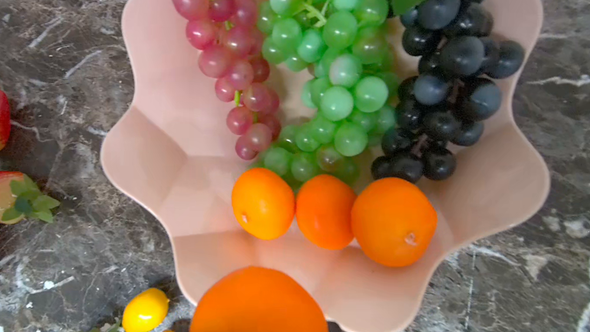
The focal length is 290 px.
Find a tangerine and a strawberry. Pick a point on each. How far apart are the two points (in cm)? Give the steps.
Tangerine: at (393, 213), depth ~ 14.9 cm
Strawberry: at (8, 196), depth ~ 23.0 cm
Offset in the image plane ~ 26.6 cm
Depth offset = 23.0 - 14.9 = 8.1 cm
Straight-line distance = sqrt(offset in the image plane**2 + depth offset**2) = sqrt(26.6**2 + 8.1**2) = 27.8 cm
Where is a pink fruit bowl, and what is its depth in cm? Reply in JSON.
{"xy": [170, 160], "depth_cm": 20.5}
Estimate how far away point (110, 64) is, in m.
0.268
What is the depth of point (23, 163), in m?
0.267
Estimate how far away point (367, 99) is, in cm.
15.9
